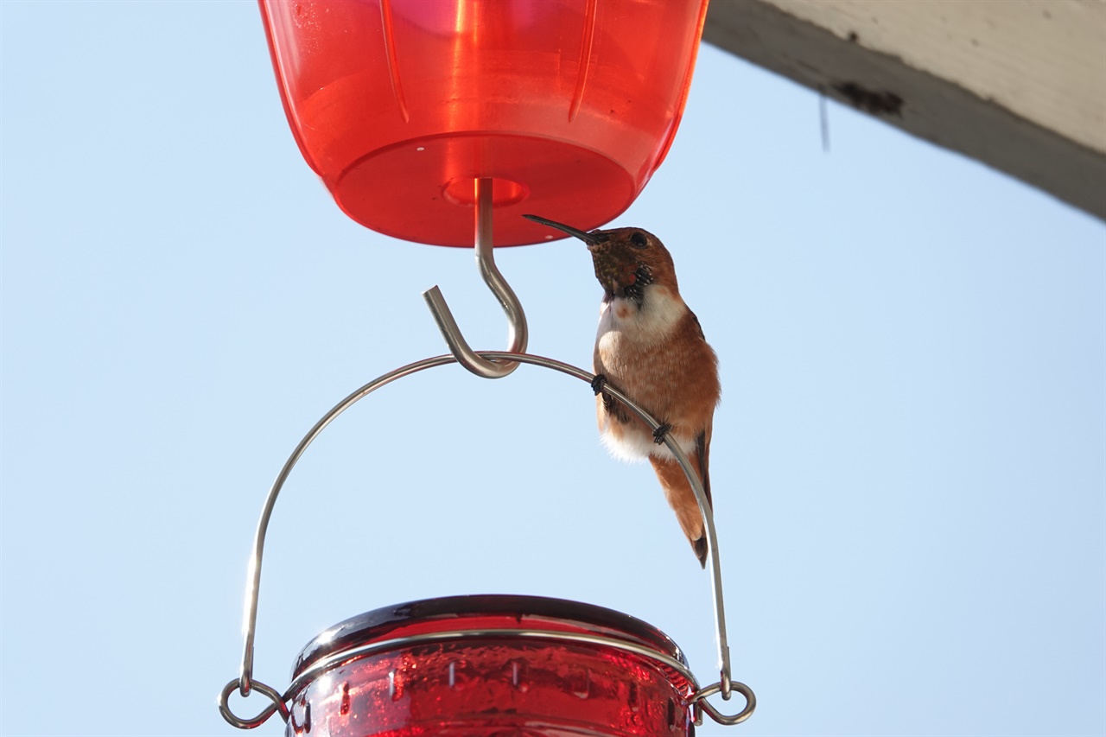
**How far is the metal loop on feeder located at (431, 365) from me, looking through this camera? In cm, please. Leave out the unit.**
40.1

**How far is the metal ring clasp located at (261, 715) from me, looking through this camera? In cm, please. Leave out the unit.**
38.0

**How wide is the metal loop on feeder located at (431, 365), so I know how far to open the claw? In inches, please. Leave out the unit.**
3.2

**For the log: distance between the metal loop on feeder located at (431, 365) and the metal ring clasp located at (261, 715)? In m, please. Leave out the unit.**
0.070

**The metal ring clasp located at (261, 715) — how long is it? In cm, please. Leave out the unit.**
1.2

